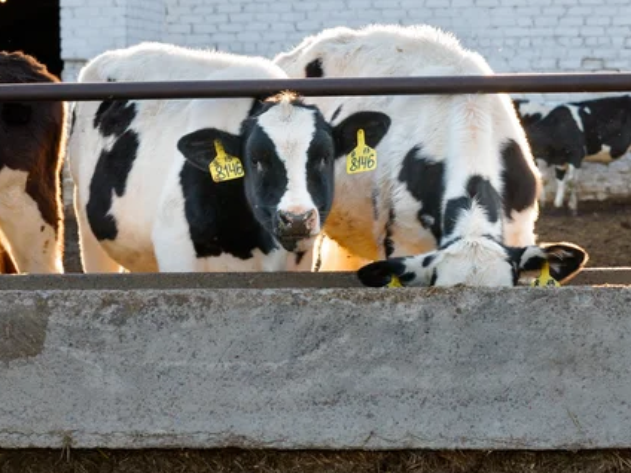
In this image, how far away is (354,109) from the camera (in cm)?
618

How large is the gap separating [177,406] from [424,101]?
2.24 m

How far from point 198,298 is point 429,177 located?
5.61ft

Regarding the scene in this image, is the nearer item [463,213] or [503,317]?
[503,317]

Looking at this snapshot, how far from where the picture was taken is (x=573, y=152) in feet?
57.1

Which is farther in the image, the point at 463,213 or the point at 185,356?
the point at 463,213

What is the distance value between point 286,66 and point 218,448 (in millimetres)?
3278

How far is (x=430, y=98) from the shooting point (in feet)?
18.3

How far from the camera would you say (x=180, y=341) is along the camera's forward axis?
3933mm

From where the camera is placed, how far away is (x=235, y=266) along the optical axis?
565 centimetres

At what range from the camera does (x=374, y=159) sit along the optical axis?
525 cm

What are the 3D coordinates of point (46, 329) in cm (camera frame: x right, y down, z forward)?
(-86, 30, 400)

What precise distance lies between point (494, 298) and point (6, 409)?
1.59 m

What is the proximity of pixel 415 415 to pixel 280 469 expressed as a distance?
47 centimetres

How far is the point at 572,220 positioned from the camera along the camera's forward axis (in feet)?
48.7

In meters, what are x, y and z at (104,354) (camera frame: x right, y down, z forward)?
(-0.67, 0.38, 3.97)

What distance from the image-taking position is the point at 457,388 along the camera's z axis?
385 cm

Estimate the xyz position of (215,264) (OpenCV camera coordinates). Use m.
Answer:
(-0.46, 0.13, 5.66)

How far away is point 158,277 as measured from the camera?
4.67 metres

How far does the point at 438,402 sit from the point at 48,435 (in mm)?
1242

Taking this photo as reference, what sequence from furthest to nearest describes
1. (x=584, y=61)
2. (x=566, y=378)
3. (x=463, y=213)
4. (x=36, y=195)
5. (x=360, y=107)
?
(x=584, y=61)
(x=36, y=195)
(x=360, y=107)
(x=463, y=213)
(x=566, y=378)

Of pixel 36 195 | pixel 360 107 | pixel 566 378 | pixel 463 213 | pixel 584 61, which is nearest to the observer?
pixel 566 378

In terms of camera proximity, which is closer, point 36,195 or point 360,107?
point 360,107
